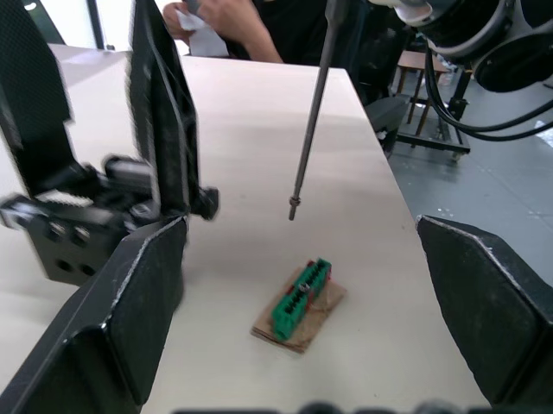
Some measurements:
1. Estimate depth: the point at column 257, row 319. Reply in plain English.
Seen from the camera, the point at column 257, row 319 lies at a depth of 17.2 cm.
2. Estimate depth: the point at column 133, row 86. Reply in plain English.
Seen from the camera, the point at column 133, row 86 lies at a depth of 10.7 cm.
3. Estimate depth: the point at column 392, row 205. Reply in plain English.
Seen from the camera, the point at column 392, row 205 lies at a depth of 26.1 cm.
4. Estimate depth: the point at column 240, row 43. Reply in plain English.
Seen from the camera, the point at column 240, row 43 lies at a depth of 84.1 cm.
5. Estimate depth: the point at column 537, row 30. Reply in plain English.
Seen from the camera, the point at column 537, row 30 lies at a depth of 24.3 cm.
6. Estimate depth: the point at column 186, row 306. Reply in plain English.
Seen from the camera, the point at column 186, row 306 lies at a depth of 17.7 cm.
